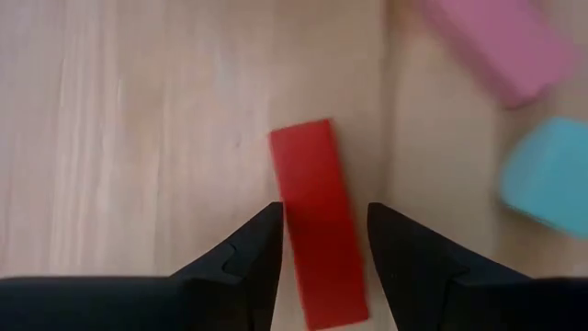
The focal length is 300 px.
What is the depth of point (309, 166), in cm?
11.0
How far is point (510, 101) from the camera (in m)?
0.12
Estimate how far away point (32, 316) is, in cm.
3.6
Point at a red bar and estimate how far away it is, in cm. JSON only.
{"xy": [319, 219], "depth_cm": 10.9}
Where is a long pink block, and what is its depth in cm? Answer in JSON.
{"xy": [501, 37], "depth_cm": 11.1}
